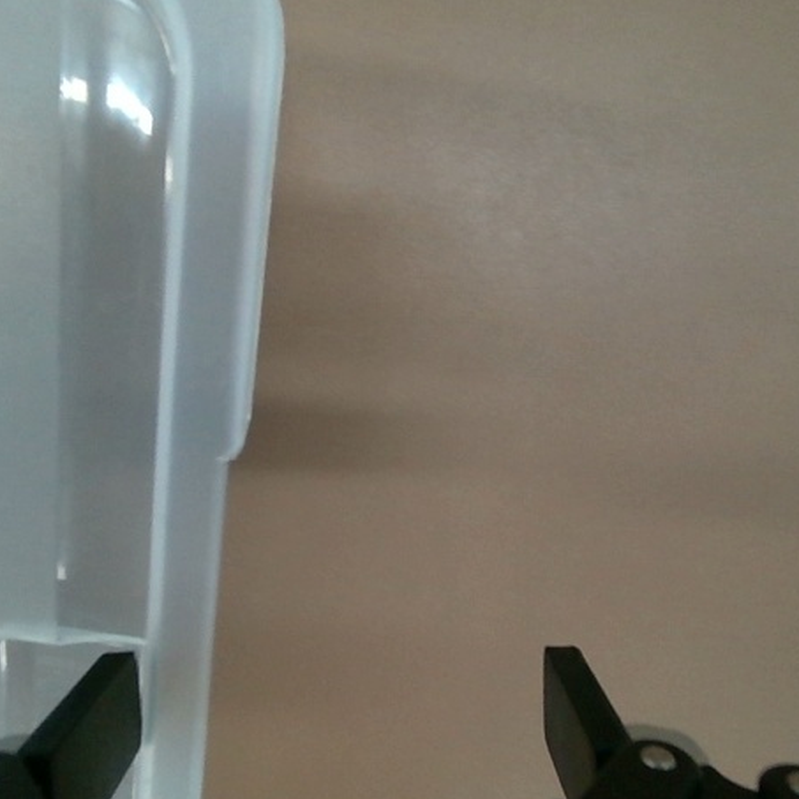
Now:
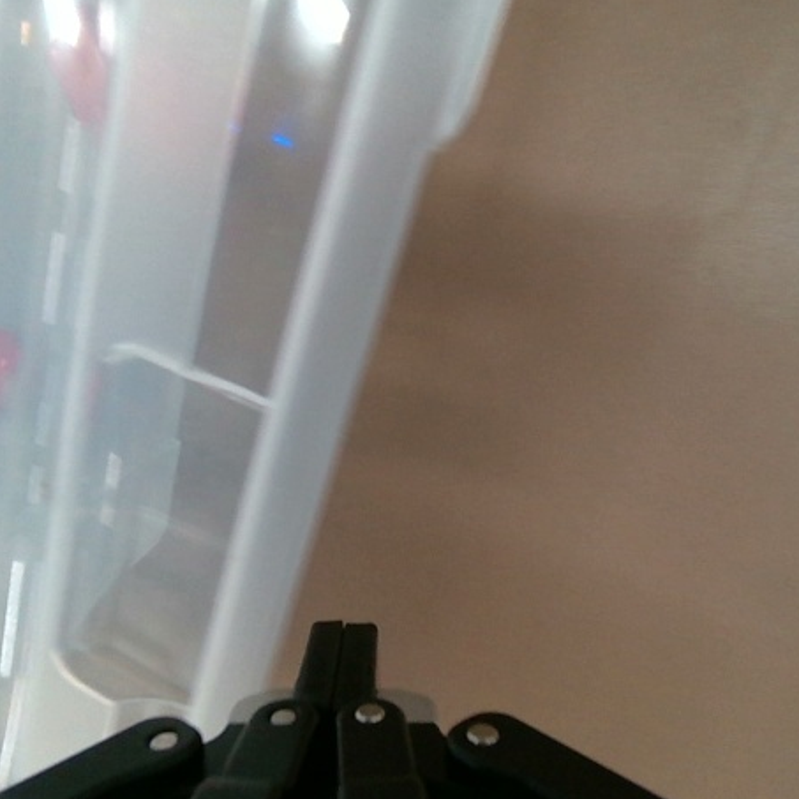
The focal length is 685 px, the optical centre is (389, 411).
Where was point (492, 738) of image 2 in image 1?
on the gripper
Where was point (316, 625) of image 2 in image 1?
on the gripper
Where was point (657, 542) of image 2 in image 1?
[311, 575]
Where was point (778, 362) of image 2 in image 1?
[353, 418]
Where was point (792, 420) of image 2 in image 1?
[377, 458]
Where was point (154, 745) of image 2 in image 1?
on the gripper
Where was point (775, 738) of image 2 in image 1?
[442, 695]
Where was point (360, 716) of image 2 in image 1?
on the gripper
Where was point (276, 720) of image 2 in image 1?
on the gripper
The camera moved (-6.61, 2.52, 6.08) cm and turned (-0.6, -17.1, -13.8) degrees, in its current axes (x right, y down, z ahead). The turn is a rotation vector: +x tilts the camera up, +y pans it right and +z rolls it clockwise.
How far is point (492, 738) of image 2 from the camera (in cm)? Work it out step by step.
In image 1: it moves with the camera, so can't triangulate
Depth ≈ 10.7 cm
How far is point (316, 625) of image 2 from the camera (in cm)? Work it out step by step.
In image 1: it moves with the camera, so can't triangulate
Depth ≈ 15.9 cm
